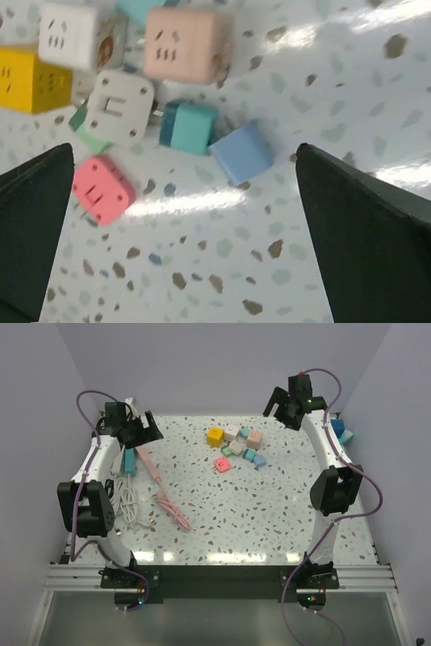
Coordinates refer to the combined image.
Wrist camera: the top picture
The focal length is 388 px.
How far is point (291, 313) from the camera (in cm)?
36.3
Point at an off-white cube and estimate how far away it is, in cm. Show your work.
Pixel: (121, 106)
Opposite edges: (89, 99), (148, 119)
Size in the image = sqrt((148 - 89)**2 + (119 - 99)**2) = 62 px
Physical size ~ 5.7 cm
Distance from the camera = focal length * physical size / size in the image = 388 * 5.7 / 62 = 35.7 cm
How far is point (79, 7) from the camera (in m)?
0.32
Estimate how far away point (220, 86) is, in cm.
34.9
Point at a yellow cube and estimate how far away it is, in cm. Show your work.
Pixel: (28, 78)
Opposite edges: (29, 45), (29, 114)
Size in the image = 114 - 45 = 69 px
Physical size ~ 6.3 cm
Distance from the camera = focal length * physical size / size in the image = 388 * 6.3 / 69 = 35.4 cm
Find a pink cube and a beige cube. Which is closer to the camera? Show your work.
Pink cube: at (101, 189), depth ~ 39.3 cm
Beige cube: at (182, 44), depth ~ 29.4 cm
Depths: 29.4 < 39.3
Closer to the camera: beige cube
